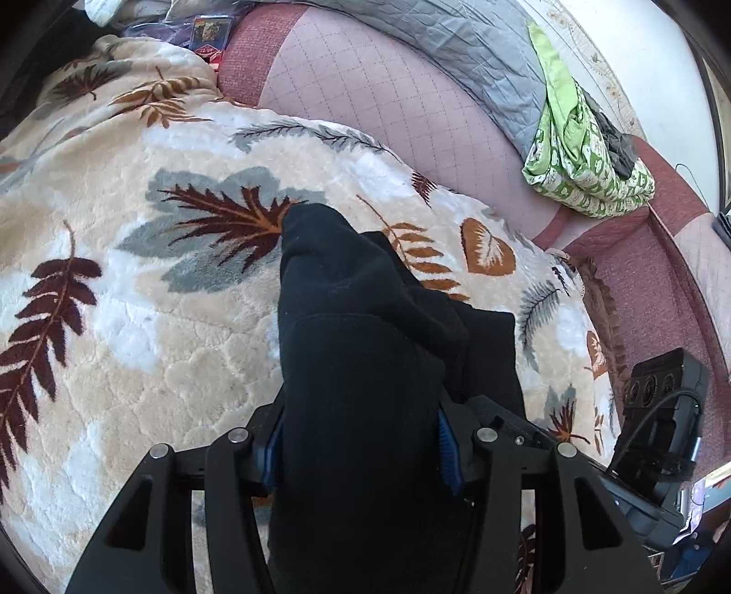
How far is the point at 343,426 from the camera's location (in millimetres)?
78

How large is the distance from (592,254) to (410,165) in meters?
0.584

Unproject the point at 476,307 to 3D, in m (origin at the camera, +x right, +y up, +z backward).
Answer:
(0.112, -0.001, -0.264)

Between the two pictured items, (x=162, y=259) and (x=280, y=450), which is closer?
(x=280, y=450)

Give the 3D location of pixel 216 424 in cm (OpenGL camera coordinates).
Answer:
(-7.1, -5.7, -11.3)

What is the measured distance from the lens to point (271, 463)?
0.070 meters

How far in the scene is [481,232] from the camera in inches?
15.10

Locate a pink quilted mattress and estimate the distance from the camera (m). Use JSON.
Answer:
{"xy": [388, 91], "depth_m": 0.316}

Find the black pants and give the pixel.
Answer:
(357,320)

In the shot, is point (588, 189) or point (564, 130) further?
point (588, 189)

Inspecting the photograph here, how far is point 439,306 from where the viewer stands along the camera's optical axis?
14.7cm

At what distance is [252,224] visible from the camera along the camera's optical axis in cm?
18.3

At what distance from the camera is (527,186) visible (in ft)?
1.427

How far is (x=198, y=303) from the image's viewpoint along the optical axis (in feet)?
0.447

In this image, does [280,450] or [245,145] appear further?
[245,145]

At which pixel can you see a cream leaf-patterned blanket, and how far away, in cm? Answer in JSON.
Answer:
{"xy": [161, 342], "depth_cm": 11.5}

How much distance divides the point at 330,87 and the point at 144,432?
426mm

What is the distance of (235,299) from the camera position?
0.491 ft

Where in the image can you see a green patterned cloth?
(584, 155)

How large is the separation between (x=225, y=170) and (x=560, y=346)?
45.5 centimetres

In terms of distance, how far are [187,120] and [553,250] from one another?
77.2 cm

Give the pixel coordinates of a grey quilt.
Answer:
(457, 37)
